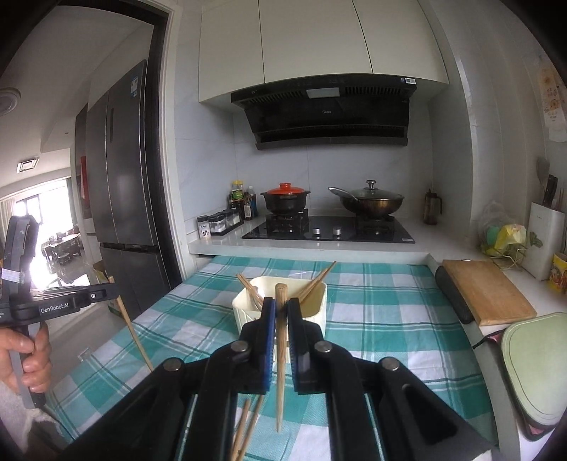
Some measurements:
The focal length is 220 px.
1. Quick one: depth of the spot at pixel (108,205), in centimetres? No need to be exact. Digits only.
105
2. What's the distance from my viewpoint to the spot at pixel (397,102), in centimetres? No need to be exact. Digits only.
80
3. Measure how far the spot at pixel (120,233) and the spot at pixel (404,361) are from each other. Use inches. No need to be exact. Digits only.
58
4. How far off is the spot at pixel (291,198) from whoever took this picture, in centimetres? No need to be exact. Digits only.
102
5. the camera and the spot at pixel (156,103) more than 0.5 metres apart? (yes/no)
yes
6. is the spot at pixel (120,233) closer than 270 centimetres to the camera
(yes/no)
yes
